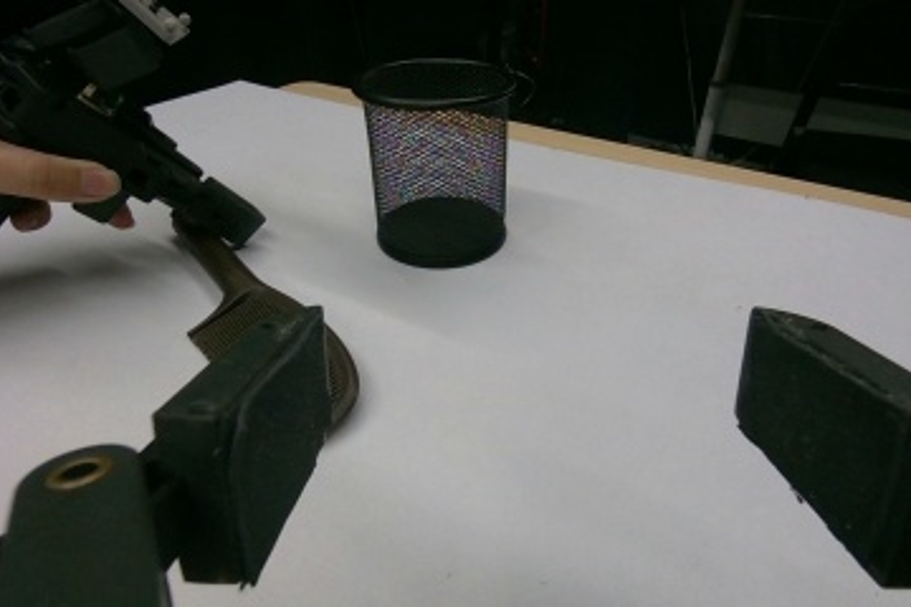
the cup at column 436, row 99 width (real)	7.4 cm
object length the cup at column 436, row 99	12.4 cm
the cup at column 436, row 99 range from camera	29.5 cm
